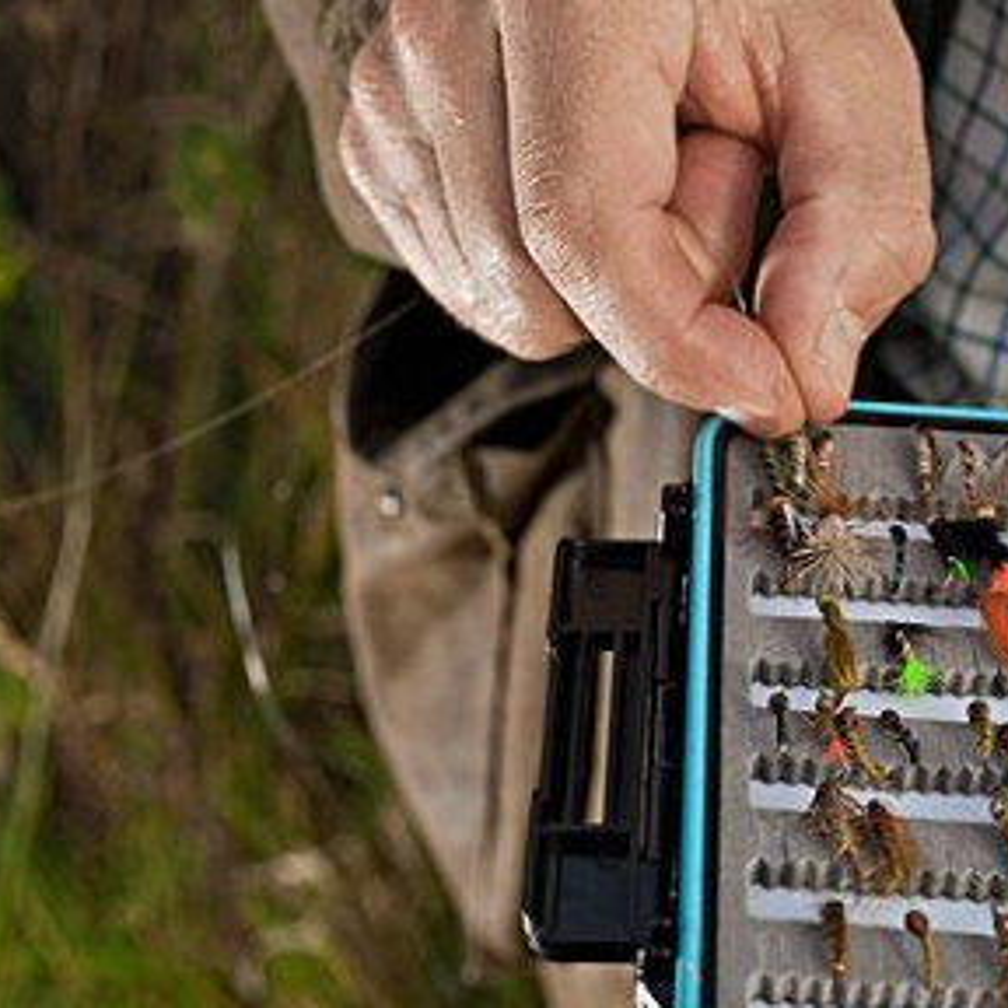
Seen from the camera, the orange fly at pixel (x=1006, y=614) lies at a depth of 49 cm.
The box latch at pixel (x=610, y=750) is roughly 2 cm across.
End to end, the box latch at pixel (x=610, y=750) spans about 8 cm.
